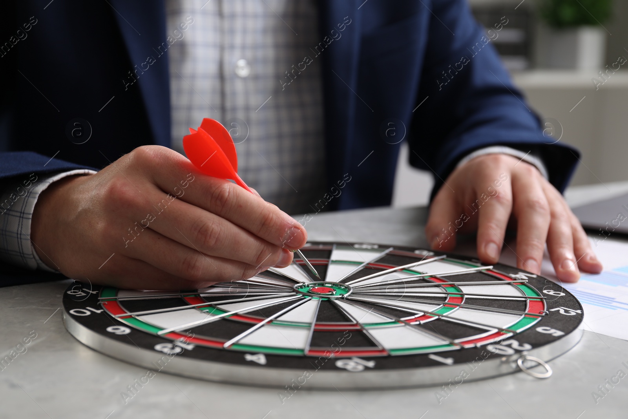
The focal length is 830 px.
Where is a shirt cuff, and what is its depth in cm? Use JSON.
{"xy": [510, 152], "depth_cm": 66.3}
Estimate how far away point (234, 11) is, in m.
0.780
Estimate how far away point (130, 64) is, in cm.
68.0
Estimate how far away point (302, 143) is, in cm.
83.5
